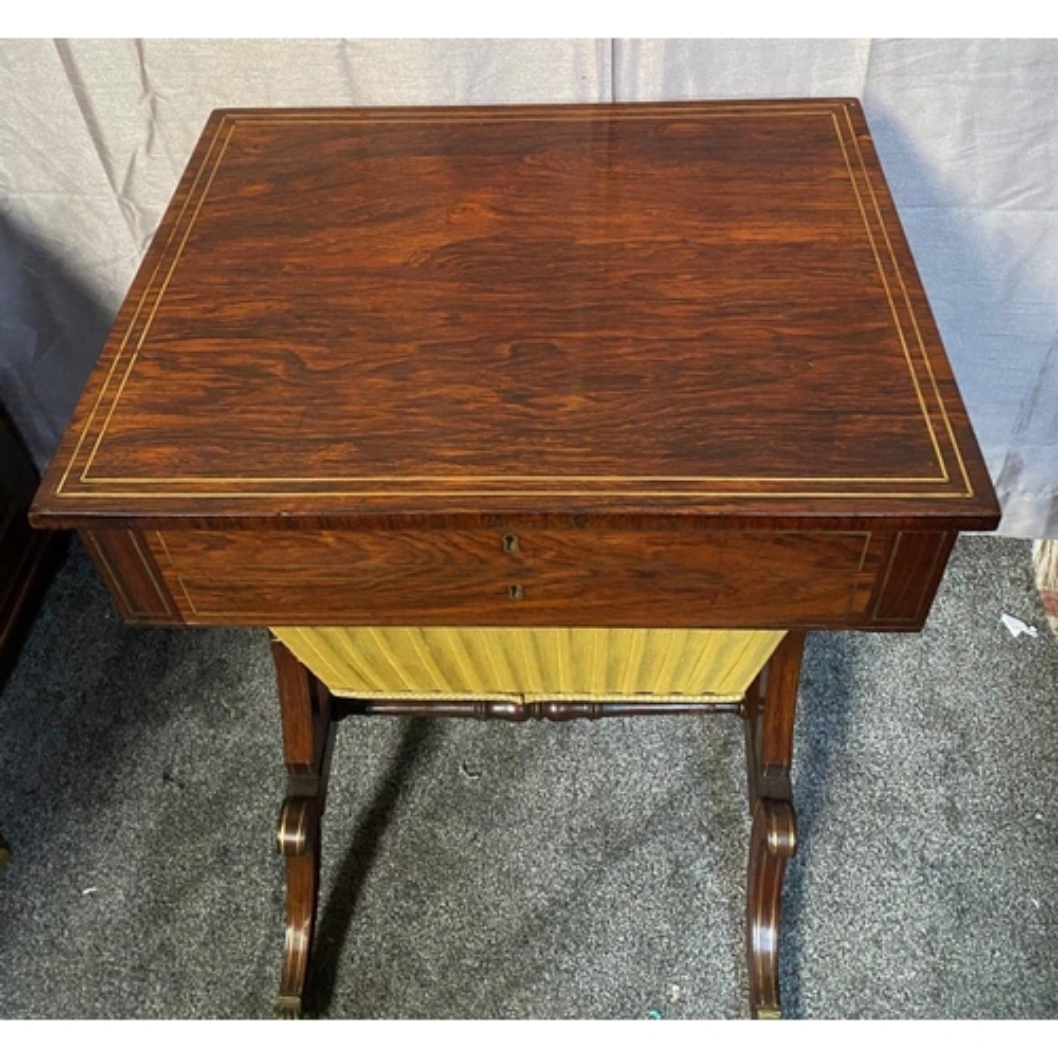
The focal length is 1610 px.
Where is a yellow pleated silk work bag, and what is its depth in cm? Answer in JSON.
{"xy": [536, 661], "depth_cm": 122.6}
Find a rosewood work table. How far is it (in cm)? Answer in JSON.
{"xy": [532, 422], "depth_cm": 101.5}
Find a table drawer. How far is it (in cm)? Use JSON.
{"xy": [532, 576], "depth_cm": 101.4}
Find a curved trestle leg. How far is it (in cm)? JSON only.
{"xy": [771, 815], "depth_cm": 128.0}
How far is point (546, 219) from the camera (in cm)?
117.4
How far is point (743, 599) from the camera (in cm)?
102.2
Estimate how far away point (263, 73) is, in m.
1.384
